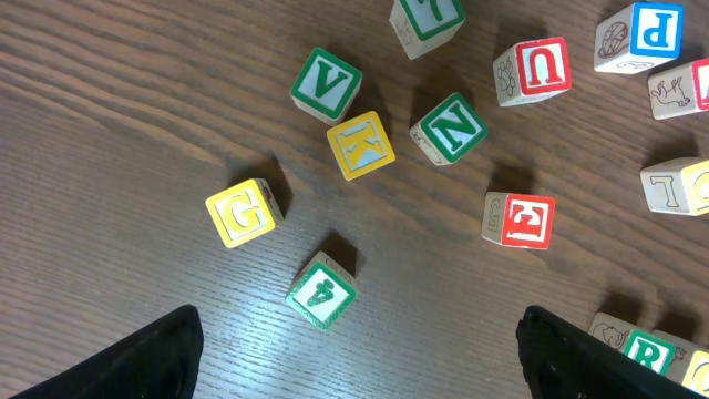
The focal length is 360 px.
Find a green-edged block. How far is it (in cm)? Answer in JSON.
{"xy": [321, 297], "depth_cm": 20.1}
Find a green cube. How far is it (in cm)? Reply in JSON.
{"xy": [328, 82], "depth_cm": 19.6}
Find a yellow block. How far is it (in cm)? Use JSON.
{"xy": [358, 139], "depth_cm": 19.8}
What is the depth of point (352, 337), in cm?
23.4
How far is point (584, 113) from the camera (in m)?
0.23
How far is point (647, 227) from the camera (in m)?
0.24
